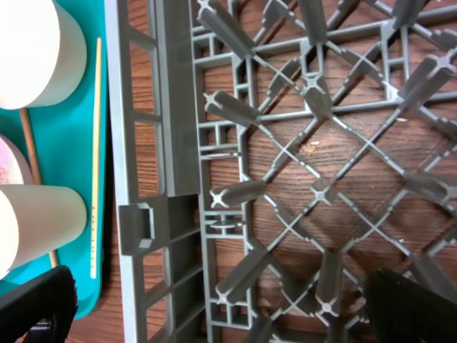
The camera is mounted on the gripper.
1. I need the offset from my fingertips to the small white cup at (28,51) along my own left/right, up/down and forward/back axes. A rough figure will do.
198 mm to the left, 51 mm up and 259 mm forward
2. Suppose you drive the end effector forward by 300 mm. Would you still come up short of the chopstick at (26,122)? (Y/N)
N
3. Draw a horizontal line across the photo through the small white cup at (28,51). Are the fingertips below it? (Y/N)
Y
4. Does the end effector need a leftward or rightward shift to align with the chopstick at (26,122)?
Left
